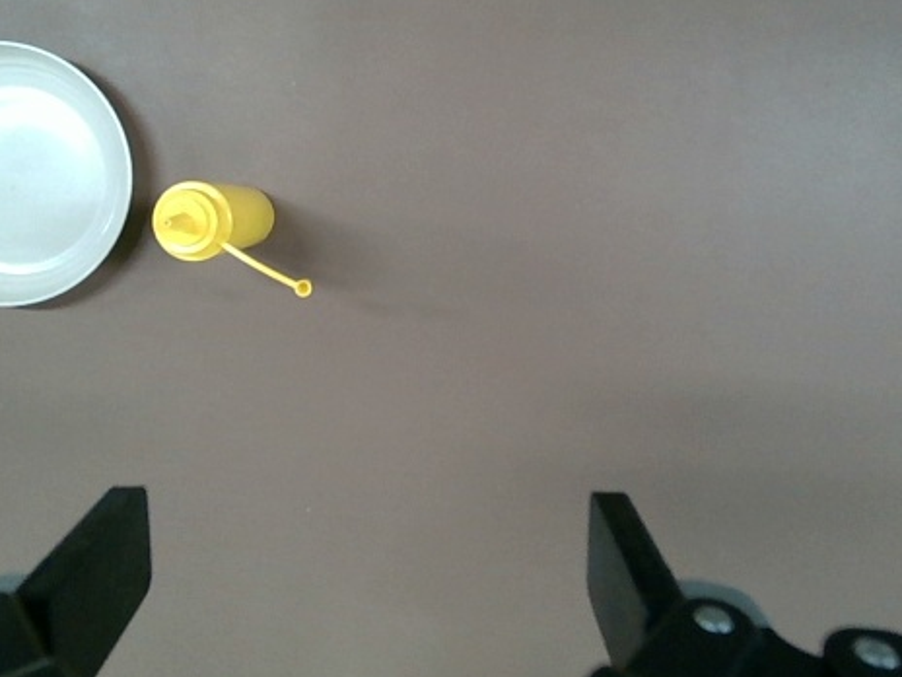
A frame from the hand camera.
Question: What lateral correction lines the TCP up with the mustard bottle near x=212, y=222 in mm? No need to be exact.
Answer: 110 mm left

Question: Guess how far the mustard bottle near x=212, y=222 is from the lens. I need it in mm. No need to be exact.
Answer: 440 mm

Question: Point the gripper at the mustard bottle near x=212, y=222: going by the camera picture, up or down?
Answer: Up

